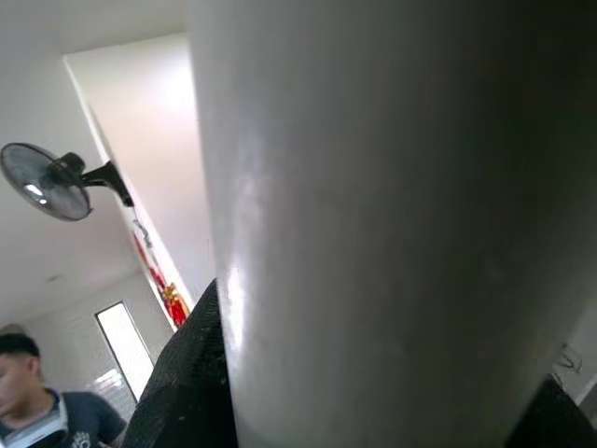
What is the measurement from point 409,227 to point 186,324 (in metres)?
0.046

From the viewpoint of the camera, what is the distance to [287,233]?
52 mm

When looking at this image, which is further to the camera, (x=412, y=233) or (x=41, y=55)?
(x=41, y=55)

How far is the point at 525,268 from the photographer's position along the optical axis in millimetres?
51

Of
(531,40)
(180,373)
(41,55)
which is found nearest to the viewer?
(531,40)

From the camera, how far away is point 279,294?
5.5 centimetres

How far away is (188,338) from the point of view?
0.220 feet

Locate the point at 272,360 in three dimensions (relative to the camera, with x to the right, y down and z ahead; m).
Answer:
(-0.004, 0.022, 0.060)

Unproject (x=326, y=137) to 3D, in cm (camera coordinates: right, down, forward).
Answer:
(0.3, -1.0, 4.6)

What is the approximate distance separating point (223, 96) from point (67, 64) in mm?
1019

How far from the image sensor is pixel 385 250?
0.049 meters

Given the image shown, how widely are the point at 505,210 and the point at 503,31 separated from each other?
2.0 centimetres

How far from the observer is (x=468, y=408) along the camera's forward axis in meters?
0.060

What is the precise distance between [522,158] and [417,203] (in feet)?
0.043

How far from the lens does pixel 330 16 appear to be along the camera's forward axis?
1.67 inches

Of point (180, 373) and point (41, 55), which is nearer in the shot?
point (180, 373)

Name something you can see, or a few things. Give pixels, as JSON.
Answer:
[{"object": "person", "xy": [23, 397]}]

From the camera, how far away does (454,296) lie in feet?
0.168
